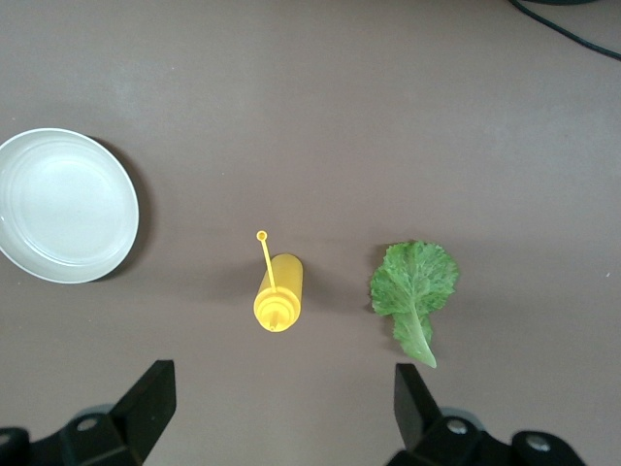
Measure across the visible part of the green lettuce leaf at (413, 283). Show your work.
Physical span ≈ 13.9 cm
Endpoints: (398, 340), (424, 243)
Span in pixels = sqrt((424 - 398)^2 + (340 - 243)^2) = 100 px
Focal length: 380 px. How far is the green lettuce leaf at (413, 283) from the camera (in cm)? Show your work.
Distance from the camera = focal length * physical span / span in pixels = 380 * 13.9 / 100 = 52.8 cm
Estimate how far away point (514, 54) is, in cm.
46.2
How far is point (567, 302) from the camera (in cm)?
52.9
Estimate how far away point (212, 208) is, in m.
0.50
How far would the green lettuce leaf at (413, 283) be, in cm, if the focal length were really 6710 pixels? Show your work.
Distance from the camera = focal length * physical span / span in pixels = 6710 * 13.9 / 100 = 932.7 cm
